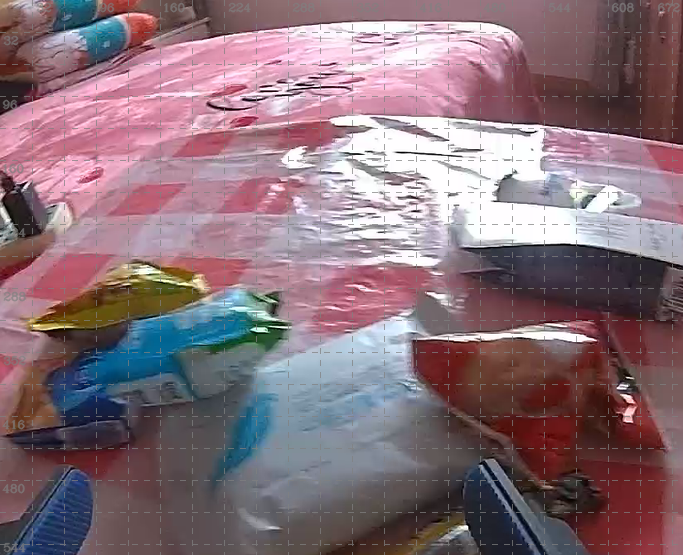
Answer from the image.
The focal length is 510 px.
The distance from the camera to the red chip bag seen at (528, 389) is 15.6 cm.
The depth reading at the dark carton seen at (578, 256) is 23.2 cm.
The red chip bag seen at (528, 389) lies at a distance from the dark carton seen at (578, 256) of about 10.5 cm.
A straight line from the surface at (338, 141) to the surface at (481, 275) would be 23.1 cm long.
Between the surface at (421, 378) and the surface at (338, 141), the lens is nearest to the surface at (421, 378).
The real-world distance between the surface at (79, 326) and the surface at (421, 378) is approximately 16.5 cm.
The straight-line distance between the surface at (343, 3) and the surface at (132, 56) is 116.6 cm.
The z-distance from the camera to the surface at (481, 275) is 26.0 cm.
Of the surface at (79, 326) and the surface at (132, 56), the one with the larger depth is the surface at (132, 56).
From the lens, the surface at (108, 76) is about 162.2 cm away.
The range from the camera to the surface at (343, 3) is 247.8 cm.
